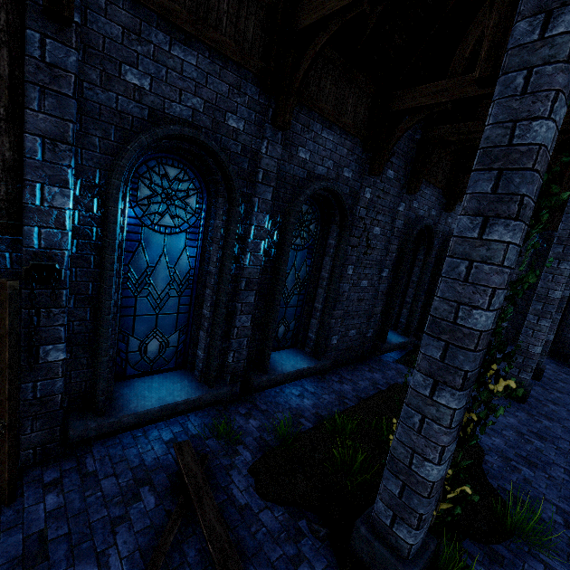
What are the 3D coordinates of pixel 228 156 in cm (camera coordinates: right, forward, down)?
(-90, 462, -205)

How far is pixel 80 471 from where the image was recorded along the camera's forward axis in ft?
12.7

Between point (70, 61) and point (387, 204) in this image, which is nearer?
point (70, 61)

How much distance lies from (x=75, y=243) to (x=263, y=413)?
4387mm

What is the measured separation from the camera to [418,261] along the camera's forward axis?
1029 cm

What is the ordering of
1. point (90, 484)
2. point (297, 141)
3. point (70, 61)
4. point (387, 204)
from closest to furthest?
point (70, 61)
point (90, 484)
point (297, 141)
point (387, 204)

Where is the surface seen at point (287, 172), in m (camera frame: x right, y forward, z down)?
(0.04, 5.46, -2.13)

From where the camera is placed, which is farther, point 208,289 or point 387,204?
point 387,204

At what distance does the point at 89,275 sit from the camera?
3783 mm

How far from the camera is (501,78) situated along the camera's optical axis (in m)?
2.50

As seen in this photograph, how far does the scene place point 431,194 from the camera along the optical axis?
950cm

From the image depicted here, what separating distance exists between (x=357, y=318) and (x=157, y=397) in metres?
5.73

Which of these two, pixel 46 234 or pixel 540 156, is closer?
pixel 540 156

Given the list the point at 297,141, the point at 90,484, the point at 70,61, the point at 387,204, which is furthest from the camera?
the point at 387,204

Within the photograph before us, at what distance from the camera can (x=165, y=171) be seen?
4430 millimetres

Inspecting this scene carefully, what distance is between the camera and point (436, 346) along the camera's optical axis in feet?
9.30

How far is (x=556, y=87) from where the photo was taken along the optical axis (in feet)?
7.38

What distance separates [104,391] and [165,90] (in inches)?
164

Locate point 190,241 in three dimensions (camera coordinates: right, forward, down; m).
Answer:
(-1.63, 4.98, -0.76)

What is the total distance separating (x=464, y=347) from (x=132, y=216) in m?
4.53

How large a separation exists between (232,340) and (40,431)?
296cm

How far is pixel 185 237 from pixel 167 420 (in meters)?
3.24

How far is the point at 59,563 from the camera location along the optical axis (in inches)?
114
